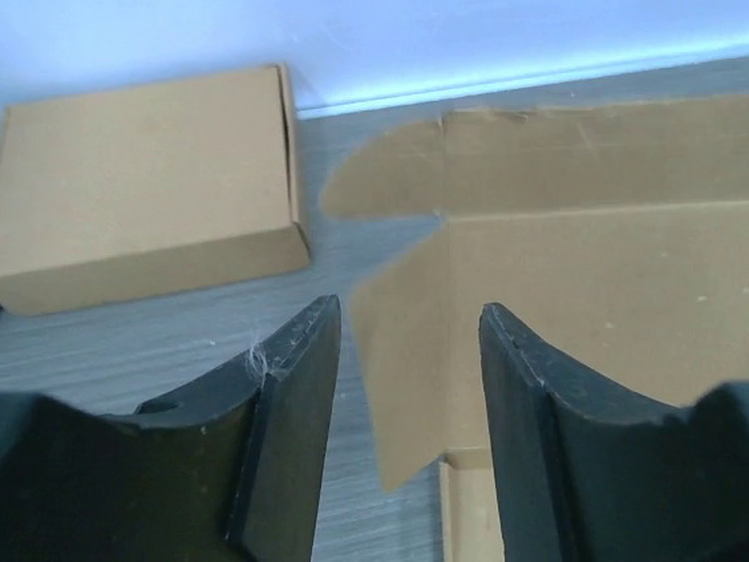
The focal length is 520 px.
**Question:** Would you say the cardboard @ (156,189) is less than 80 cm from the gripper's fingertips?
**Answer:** yes

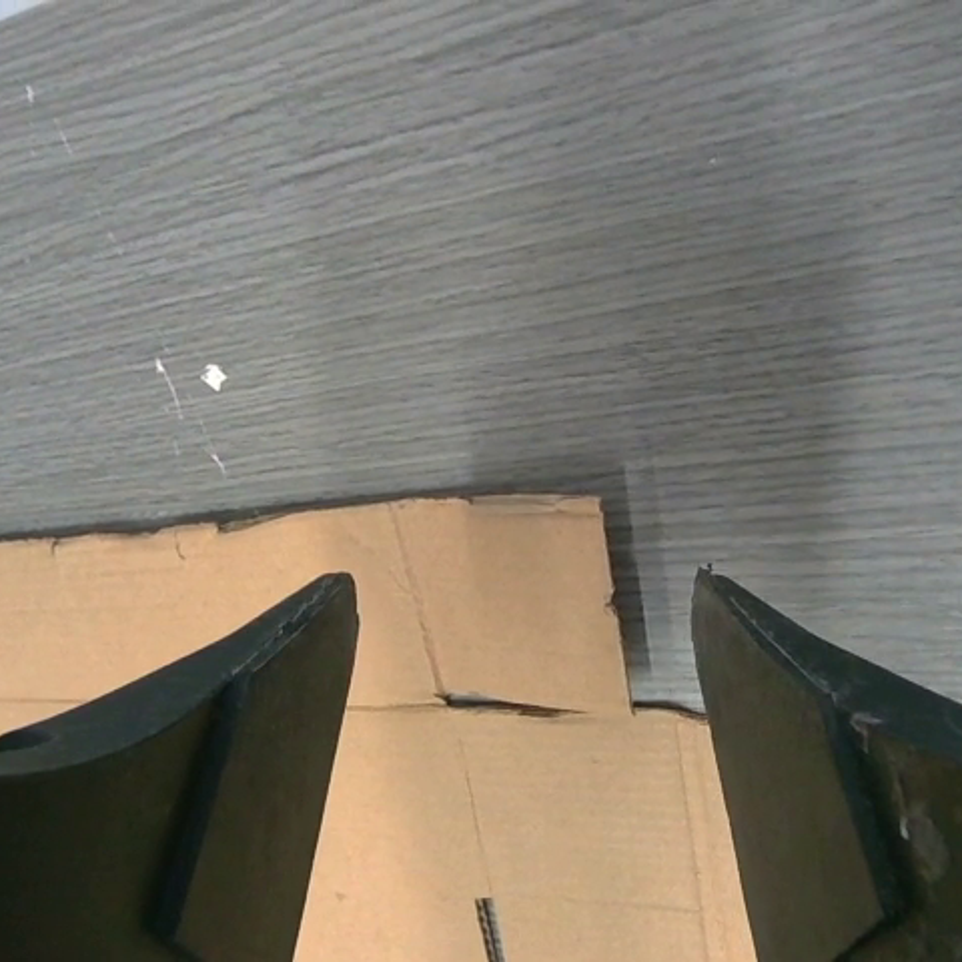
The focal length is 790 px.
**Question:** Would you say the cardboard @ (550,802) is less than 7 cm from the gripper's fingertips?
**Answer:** no

